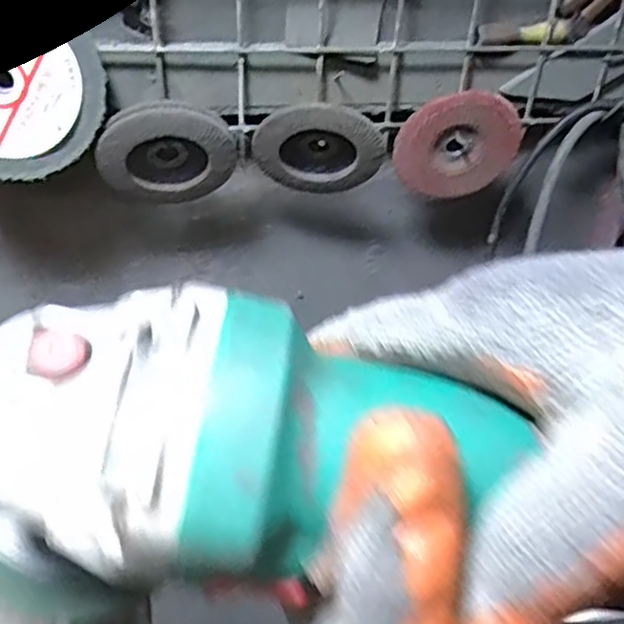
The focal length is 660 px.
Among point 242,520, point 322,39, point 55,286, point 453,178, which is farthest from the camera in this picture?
point 55,286

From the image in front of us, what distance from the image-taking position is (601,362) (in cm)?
14.7

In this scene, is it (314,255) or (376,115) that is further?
(314,255)

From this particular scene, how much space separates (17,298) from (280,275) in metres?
0.226

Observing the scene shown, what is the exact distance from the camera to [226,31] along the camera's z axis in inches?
17.25

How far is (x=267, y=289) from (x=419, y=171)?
179 mm

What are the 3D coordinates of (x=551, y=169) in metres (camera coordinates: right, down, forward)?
(0.182, -0.108, 0.503)

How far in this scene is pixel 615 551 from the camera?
0.431 ft

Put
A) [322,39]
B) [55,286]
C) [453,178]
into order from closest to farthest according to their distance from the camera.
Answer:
[322,39] < [453,178] < [55,286]

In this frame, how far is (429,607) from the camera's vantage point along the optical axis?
0.442ft

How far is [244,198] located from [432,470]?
44.2 centimetres

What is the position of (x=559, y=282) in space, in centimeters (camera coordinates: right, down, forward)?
(6.0, -0.7, 16.0)

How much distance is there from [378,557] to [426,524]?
0.040ft

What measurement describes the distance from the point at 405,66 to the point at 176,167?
17.6cm

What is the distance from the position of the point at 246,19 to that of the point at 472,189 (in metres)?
0.207

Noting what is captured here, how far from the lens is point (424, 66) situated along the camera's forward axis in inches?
18.44

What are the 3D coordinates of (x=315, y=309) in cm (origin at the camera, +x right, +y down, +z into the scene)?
(0.3, -0.2, 62.6)

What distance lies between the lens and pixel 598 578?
132mm

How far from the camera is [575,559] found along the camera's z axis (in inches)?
5.29

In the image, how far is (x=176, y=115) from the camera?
0.426m

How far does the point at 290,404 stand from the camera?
0.154 metres

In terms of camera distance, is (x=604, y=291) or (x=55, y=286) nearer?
(x=604, y=291)

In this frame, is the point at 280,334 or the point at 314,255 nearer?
the point at 280,334
